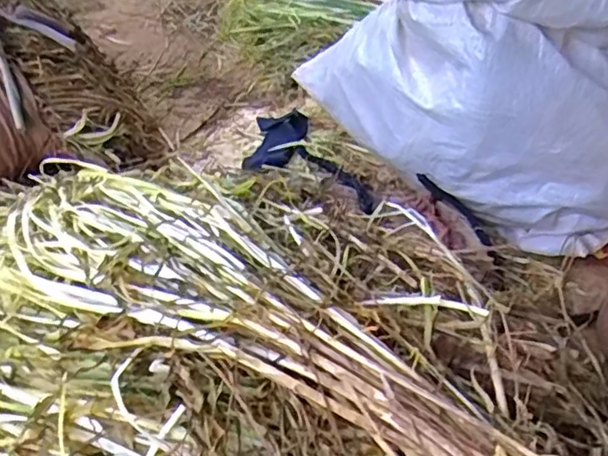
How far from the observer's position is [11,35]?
871 mm

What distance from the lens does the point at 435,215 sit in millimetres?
835

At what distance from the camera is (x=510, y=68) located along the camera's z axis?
0.666 metres

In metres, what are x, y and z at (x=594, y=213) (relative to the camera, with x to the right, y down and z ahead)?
(0.386, -0.020, 0.788)

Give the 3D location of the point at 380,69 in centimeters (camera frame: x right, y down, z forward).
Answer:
(10.3, -21.4, 80.3)

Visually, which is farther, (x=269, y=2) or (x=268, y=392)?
(x=269, y=2)

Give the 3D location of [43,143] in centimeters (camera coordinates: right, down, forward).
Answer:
(-39.1, -12.6, 88.8)

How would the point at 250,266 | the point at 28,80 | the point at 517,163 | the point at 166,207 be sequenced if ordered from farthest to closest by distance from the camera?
the point at 28,80 > the point at 517,163 > the point at 166,207 > the point at 250,266

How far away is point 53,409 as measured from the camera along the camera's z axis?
0.412m

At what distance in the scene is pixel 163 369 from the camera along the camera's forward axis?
427 millimetres

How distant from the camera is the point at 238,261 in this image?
483 mm

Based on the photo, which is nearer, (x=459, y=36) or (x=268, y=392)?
(x=268, y=392)

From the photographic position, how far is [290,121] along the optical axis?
103.4 cm

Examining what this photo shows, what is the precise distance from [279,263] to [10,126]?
0.565 meters

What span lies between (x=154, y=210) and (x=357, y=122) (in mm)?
446

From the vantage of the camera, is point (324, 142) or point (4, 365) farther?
point (324, 142)

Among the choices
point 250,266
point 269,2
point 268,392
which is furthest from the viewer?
point 269,2

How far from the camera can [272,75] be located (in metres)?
1.231

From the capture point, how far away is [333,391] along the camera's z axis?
0.429 metres

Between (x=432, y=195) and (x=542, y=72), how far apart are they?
0.220 metres

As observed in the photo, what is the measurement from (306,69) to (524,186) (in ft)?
1.599

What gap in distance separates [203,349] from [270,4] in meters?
1.027

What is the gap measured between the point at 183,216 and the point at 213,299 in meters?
0.100
